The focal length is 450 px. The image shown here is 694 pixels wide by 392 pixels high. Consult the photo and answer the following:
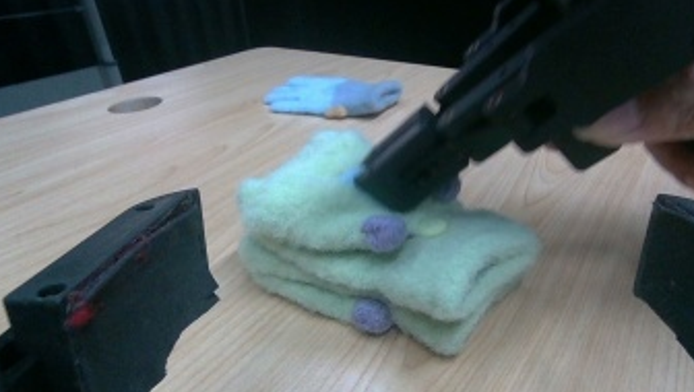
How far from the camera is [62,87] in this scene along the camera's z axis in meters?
1.529

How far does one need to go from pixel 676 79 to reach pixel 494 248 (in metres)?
0.078

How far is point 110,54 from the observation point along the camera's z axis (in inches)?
62.52

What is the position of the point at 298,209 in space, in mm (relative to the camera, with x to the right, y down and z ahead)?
(-18, 5, 174)

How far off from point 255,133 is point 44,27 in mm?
1500

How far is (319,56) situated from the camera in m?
0.588

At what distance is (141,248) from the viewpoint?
74mm

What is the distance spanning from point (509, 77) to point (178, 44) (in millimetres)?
1994

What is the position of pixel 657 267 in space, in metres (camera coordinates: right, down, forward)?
(0.062, 0.014, 0.084)

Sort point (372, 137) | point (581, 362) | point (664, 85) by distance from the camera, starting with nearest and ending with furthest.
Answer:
point (664, 85)
point (581, 362)
point (372, 137)

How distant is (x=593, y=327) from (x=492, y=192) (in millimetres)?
106

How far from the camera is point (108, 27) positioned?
1.696m

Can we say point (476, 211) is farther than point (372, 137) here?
No

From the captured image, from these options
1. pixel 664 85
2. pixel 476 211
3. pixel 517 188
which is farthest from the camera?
pixel 517 188

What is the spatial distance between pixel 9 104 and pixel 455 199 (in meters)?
1.672

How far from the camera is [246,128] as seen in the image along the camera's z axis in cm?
37.7

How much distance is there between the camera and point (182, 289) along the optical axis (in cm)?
8.6

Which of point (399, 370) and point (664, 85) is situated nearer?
point (664, 85)

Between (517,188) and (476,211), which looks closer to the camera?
(476,211)

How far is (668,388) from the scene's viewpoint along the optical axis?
5.59 inches

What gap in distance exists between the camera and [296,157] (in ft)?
0.667

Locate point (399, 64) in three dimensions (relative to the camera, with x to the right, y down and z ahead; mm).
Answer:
(63, -155, 528)

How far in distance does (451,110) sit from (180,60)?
6.613 feet
